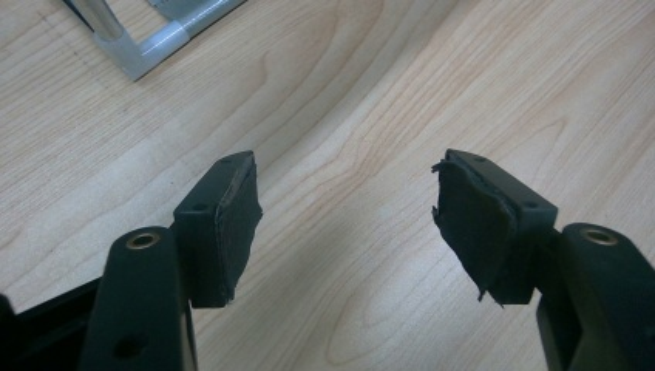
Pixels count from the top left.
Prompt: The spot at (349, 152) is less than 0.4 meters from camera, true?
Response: Yep.

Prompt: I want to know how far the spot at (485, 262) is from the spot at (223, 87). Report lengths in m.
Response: 0.141

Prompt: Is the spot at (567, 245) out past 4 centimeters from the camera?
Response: Yep.

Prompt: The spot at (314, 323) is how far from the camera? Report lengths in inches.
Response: 5.6

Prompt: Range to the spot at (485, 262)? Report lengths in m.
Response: 0.083

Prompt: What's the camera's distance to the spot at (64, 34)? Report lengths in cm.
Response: 16.7

